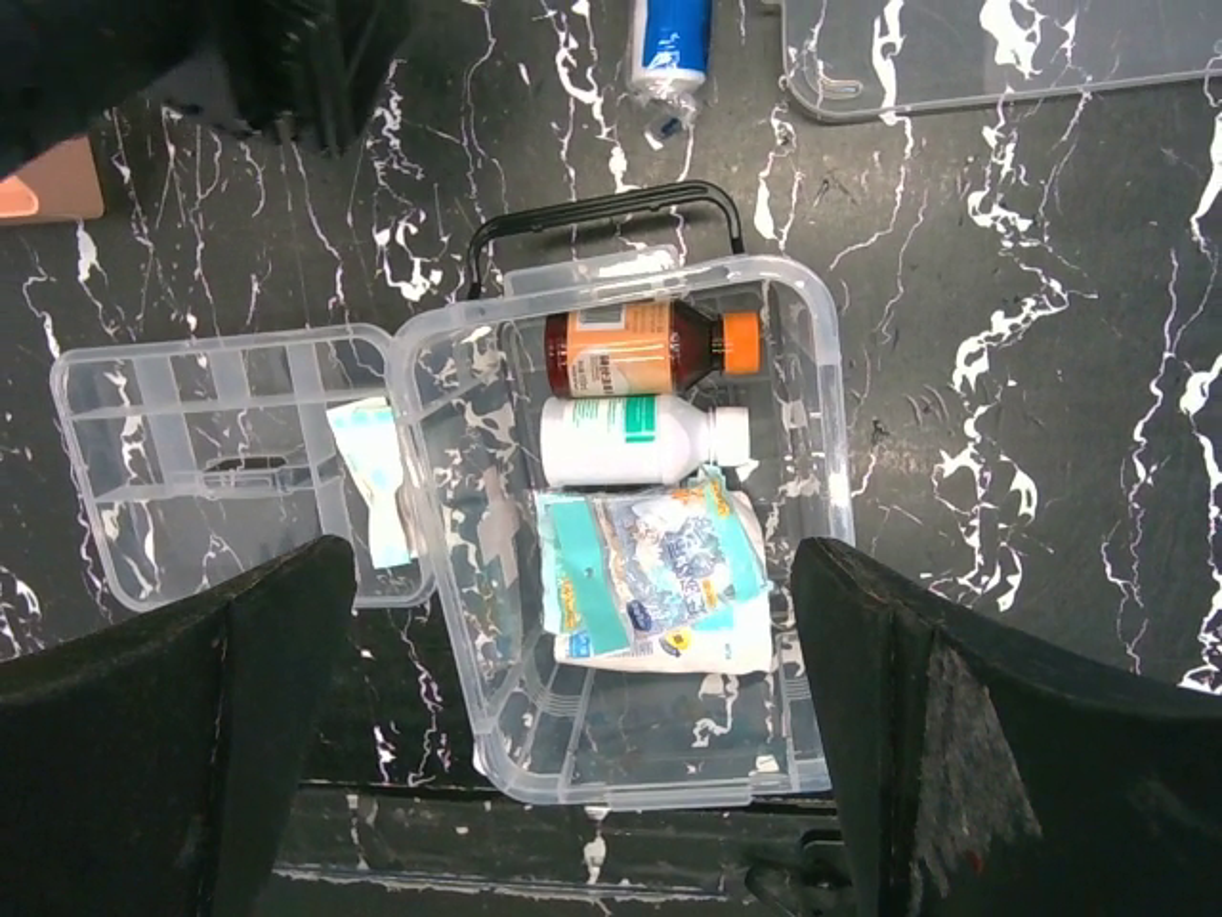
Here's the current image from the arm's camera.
The physical width of the white bottle comes out to 4.2 cm.
distance from the white bottle located at (642,438) to the dark handle located at (684,191) is roughly 12.0 cm
The estimate for the length of the white bottle is 10.0 cm.
